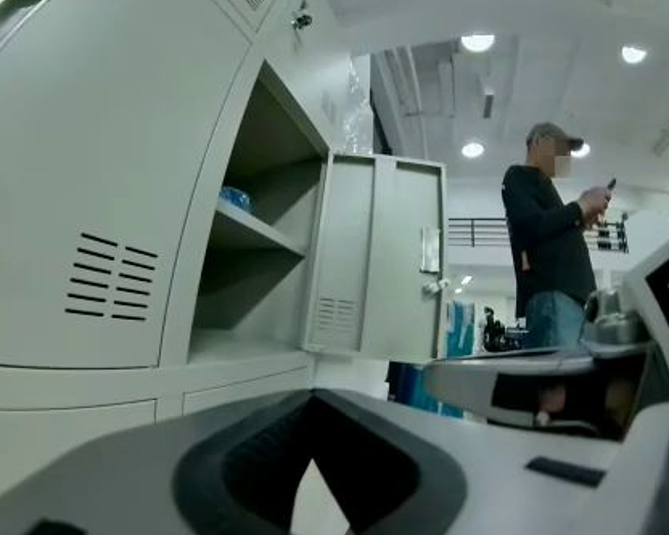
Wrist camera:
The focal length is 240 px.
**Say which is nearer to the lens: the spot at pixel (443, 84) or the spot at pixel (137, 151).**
The spot at pixel (137, 151)

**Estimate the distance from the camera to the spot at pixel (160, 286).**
About 0.180 m

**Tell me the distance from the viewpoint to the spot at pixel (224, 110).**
About 0.234 m

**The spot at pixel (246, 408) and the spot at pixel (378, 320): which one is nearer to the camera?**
The spot at pixel (246, 408)

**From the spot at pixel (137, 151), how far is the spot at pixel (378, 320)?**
About 0.423 m

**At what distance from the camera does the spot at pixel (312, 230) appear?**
About 0.529 m

